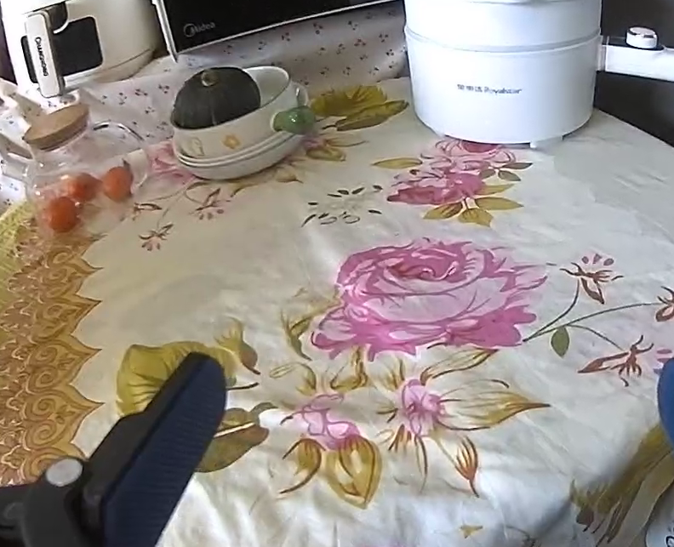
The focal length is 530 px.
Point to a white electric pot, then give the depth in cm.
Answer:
[505, 59], 44.8 cm

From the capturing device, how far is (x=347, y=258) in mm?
438

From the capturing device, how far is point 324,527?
273 millimetres

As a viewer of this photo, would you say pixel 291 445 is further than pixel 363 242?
No

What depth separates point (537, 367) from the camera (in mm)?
317

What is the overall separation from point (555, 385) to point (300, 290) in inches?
8.42

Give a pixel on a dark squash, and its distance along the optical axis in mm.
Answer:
(233, 112), 540 mm

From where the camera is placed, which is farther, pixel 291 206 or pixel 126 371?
pixel 291 206

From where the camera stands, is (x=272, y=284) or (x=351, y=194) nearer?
(x=272, y=284)

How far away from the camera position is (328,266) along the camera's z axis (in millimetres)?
441

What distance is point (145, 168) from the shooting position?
63.2 cm

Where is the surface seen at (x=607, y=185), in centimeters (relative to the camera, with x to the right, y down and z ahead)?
(25.5, -8.1, 44.4)

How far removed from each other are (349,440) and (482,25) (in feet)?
1.232

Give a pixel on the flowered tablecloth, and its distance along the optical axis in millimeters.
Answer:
(411,290), 396 millimeters

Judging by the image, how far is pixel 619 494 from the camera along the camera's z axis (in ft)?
0.927

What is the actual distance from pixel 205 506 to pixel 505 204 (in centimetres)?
35.3

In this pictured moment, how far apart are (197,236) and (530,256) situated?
0.314 metres

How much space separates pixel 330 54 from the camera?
0.674 metres

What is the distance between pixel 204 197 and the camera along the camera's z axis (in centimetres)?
56.1

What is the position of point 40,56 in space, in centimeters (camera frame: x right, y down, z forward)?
(-40.5, -26.2, 56.6)
